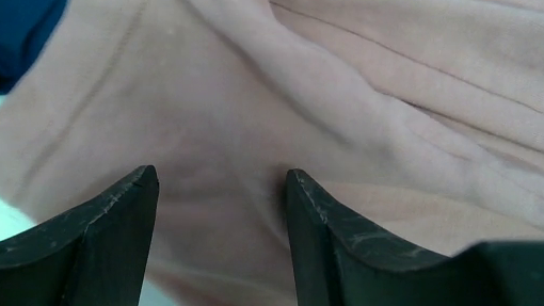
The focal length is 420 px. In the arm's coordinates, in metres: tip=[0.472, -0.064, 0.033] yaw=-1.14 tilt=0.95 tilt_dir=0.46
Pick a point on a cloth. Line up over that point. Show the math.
Cloth: pixel (328, 52)
Spot straight below the gripper: (221, 176)
Gap right in the picture: about 0.041 m
Gap up in the picture: about 0.047 m
Picture right, in the arm's axes = (cos(yaw), sin(yaw)) = (cos(-1.14), sin(-1.14)) = (0.418, -0.909)
Picture up, in the arm's axes = (-sin(yaw), cos(yaw)) = (0.909, 0.418)
Move = gap right * picture right + gap up * picture up = 0.041 * (0.418, -0.909) + 0.047 * (0.909, 0.418) = (0.060, -0.018) m
Goal = tip + move = (0.472, -0.064) + (0.060, -0.018) = (0.532, -0.082) m
Length of the move = sqrt(0.060^2 + (-0.018)^2) = 0.063 m
Lined up before moving (within 0.02 m)? 0.063 >= 0.02, so no
